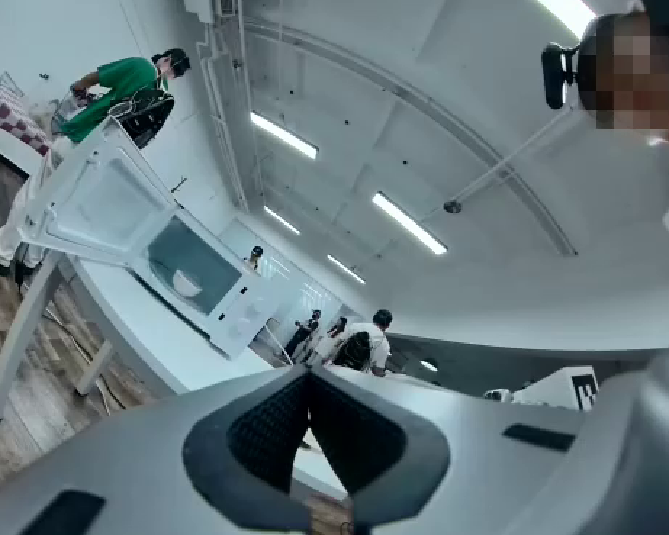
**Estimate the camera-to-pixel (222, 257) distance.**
0.60 m

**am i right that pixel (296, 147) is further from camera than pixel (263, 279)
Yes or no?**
yes

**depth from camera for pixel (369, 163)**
3.51 m

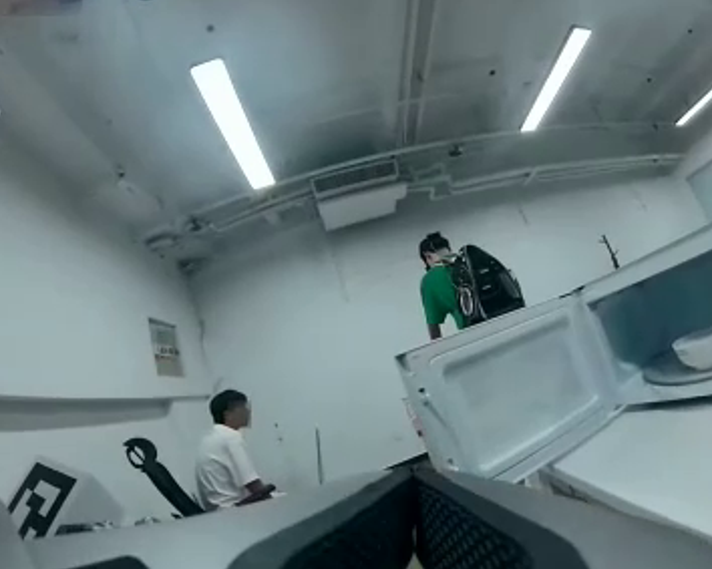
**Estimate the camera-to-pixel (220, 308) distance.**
3.74 m

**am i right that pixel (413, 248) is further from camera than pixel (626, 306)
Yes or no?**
yes

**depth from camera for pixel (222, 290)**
3.80 m

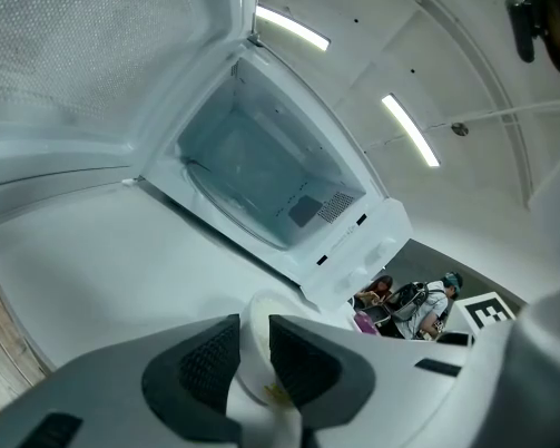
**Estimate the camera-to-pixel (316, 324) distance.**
0.09 m

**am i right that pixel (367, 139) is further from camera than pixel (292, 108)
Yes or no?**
yes

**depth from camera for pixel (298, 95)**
0.20 m

